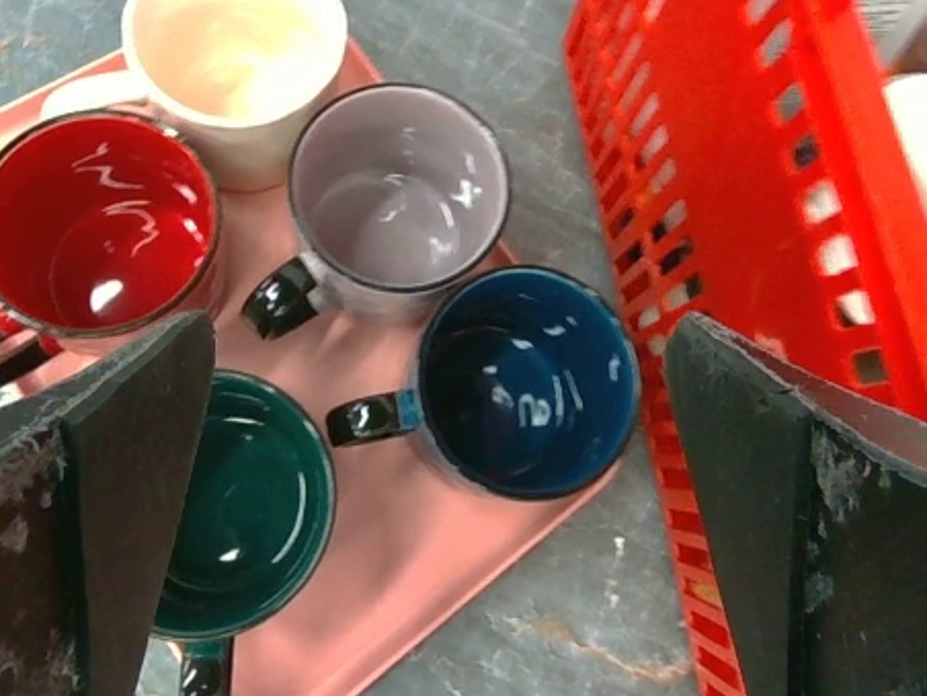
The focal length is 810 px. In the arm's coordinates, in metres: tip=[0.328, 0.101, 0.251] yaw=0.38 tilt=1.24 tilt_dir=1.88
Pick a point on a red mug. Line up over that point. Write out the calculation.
Red mug: at (93, 212)
Going straight down, the gripper lands at: (362, 432)
Offset right in the picture ≈ -0.119 m
Offset up in the picture ≈ 0.102 m
Picture right, in the arm's axes = (cos(yaw), sin(yaw)) = (cos(0.38), sin(0.38)) = (0.929, 0.371)
Picture up, in the arm's axes = (-sin(yaw), cos(yaw)) = (-0.371, 0.929)
Move = offset right · picture right + offset up · picture up = -0.119 · (0.929, 0.371) + 0.102 · (-0.371, 0.929) = (-0.148, 0.051) m
Target = tip + move = (0.328, 0.101) + (-0.148, 0.051) = (0.180, 0.152) m
Distance to move = √((-0.148)² + 0.051²) = 0.157 m
Lined up before moving (within 0.02 m)? 0.157 ≥ 0.02, so no
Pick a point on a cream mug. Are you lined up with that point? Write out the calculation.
Cream mug: at (234, 19)
Going straight down, the gripper lands at: (362, 432)
Offset right in the picture ≈ -0.060 m
Offset up in the picture ≈ 0.182 m
Picture right, in the arm's axes = (cos(yaw), sin(yaw)) = (cos(0.38), sin(0.38)) = (0.929, 0.371)
Picture up, in the arm's axes = (-sin(yaw), cos(yaw)) = (-0.371, 0.929)
Move = offset right · picture right + offset up · picture up = -0.060 · (0.929, 0.371) + 0.182 · (-0.371, 0.929) = (-0.123, 0.147) m
Target = tip + move = (0.328, 0.101) + (-0.123, 0.147) = (0.205, 0.248) m
Distance to move = √((-0.123)² + 0.147²) = 0.192 m
Lined up (within 0.02 m)? 0.192 ≥ 0.02, so no
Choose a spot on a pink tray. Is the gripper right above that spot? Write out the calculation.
Pink tray: at (421, 543)
Going straight down, the gripper lands at: (362, 432)
Offset right in the picture ≈ 0.033 m
Offset up in the picture ≈ -0.039 m
Picture right, in the arm's axes = (cos(yaw), sin(yaw)) = (cos(0.38), sin(0.38)) = (0.929, 0.371)
Picture up, in the arm's axes = (-sin(yaw), cos(yaw)) = (-0.371, 0.929)
Move = offset right · picture right + offset up · picture up = 0.033 · (0.929, 0.371) + (-0.039) · (-0.371, 0.929) = (0.045, -0.024) m
Target = tip + move = (0.328, 0.101) + (0.045, -0.024) = (0.373, 0.077) m
Distance to move = √(0.045² + (-0.024)²) = 0.051 m
Lined up (within 0.02 m)? 0.051 ≥ 0.02, so no
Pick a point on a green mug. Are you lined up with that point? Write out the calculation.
Green mug: at (261, 491)
Going straight down, the gripper lands at: (362, 432)
Offset right in the picture ≈ -0.038 m
Offset up in the picture ≈ -0.017 m
Picture right, in the arm's axes = (cos(yaw), sin(yaw)) = (cos(0.38), sin(0.38)) = (0.929, 0.371)
Picture up, in the arm's axes = (-sin(yaw), cos(yaw)) = (-0.371, 0.929)
Move = offset right · picture right + offset up · picture up = -0.038 · (0.929, 0.371) + (-0.017) · (-0.371, 0.929) = (-0.029, -0.030) m
Target = tip + move = (0.328, 0.101) + (-0.029, -0.030) = (0.299, 0.071) m
Distance to move = √((-0.029)² + (-0.030)²) = 0.042 m
Lined up (within 0.02 m)? 0.042 ≥ 0.02, so no
